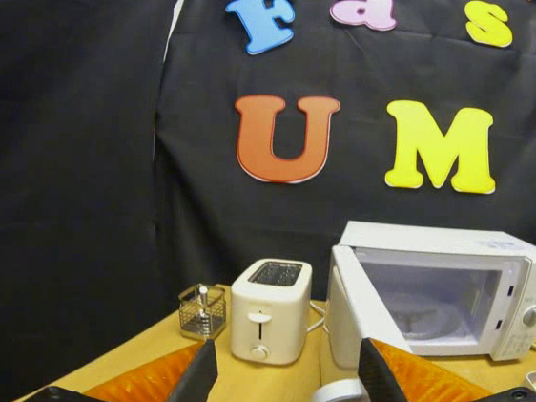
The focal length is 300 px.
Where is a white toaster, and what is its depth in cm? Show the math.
Pixel: (270, 290)
Opposite edges: (232, 308), (308, 314)
Apparent span = sqrt((308 - 232)**2 + (314 - 308)**2) = 76 px
True span ~ 11.6 cm
Distance from the camera = focal length * true span / apparent span = 300 * 11.6 / 76 = 45.8 cm
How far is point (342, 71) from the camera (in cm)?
78.3
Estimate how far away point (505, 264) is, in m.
0.396
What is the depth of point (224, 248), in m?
0.858
